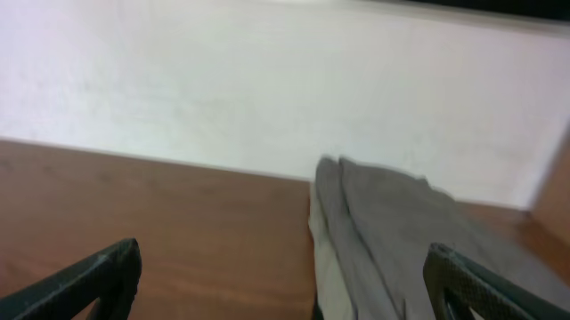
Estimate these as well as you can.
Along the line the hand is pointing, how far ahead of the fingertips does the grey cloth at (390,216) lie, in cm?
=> Estimated 28.4 cm.
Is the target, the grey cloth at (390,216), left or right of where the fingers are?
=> That's right.
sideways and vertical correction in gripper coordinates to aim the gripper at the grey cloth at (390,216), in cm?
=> You'd move 15.9 cm to the right and 18.5 cm down.
